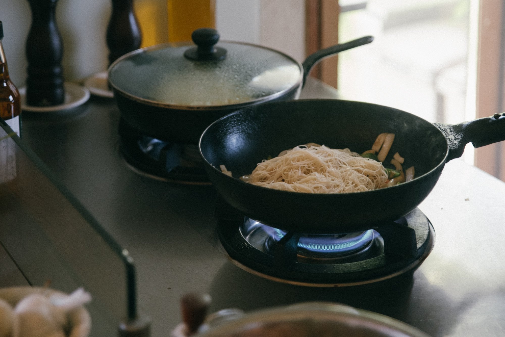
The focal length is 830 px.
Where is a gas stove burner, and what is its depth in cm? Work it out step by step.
Position in the image: (326, 250)
Opposite edges: (223, 247), (429, 253)
Apparent span = √((429 - 223)² + (253 - 247)²) = 206 px
Real span ≈ 25.2 cm
Distance from the camera = focal length · real span / apparent span = 830 · 25.2 / 206 = 101.5 cm
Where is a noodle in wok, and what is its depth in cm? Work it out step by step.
Position in the image: (330, 169)
Opposite edges: (222, 172), (413, 167)
Apparent span = √((413 - 222)² + (172 - 167)²) = 191 px
Real span ≈ 24.9 cm
Distance from the camera = focal length · real span / apparent span = 830 · 24.9 / 191 = 108.2 cm
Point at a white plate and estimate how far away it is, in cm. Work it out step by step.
Position in the image: (69, 99)
Opposite edges: (21, 105), (89, 94)
Apparent span = √((89 - 21)² + (105 - 94)²) = 69 px
Real span ≈ 11.9 cm
Distance from the camera = focal length · real span / apparent span = 830 · 11.9 / 69 = 143.1 cm
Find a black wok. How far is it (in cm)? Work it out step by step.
Position in the image: (195, 116)
Opposite edges: (114, 98), (371, 40)
Apparent span = √((371 - 114)² + (98 - 40)²) = 263 px
Real span ≈ 37.7 cm
Distance from the camera = focal length · real span / apparent span = 830 · 37.7 / 263 = 119.0 cm
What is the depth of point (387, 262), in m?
1.000
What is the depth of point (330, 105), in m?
1.154
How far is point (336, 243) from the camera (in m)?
1.023
